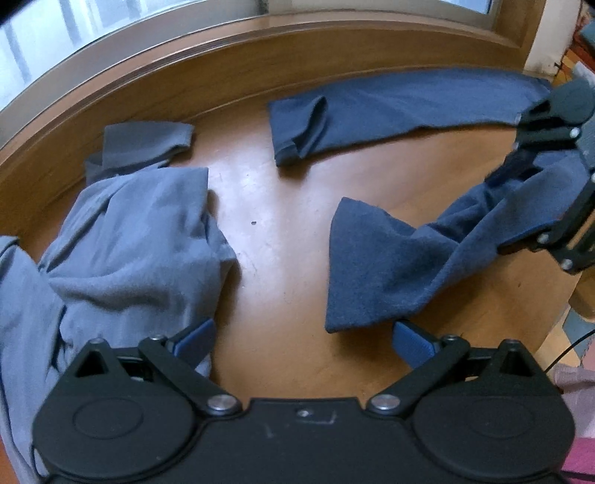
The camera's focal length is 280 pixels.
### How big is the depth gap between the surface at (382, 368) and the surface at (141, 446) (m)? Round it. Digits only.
0.13

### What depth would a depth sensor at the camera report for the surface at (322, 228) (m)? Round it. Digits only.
0.22

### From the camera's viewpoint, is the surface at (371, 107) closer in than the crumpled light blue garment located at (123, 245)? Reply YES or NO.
NO

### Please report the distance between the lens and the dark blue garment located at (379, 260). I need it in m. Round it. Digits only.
0.16

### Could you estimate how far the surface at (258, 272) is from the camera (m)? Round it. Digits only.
0.20

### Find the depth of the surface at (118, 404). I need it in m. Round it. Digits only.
0.05

